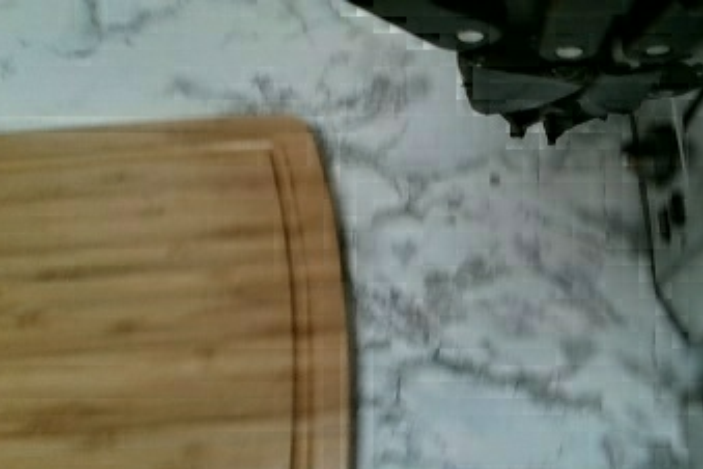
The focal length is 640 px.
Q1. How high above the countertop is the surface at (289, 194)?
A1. ~0.018 metres

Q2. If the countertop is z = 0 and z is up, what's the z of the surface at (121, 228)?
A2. ~0.018 metres

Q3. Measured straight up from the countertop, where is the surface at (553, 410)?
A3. ~0.000 metres

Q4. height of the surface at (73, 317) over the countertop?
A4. ~0.017 metres

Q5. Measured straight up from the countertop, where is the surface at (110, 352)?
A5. ~0.017 metres

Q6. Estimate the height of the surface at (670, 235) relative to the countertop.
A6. ~0.052 metres

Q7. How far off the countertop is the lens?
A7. ~0.321 metres

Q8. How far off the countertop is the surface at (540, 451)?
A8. ~0.000 metres

